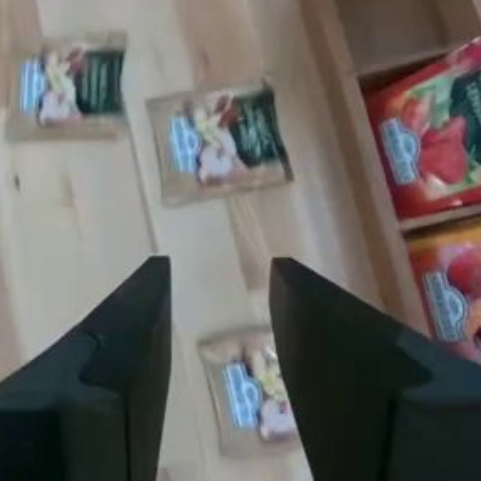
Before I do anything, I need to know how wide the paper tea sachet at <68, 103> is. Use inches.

2.7

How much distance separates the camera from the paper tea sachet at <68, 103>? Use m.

0.336

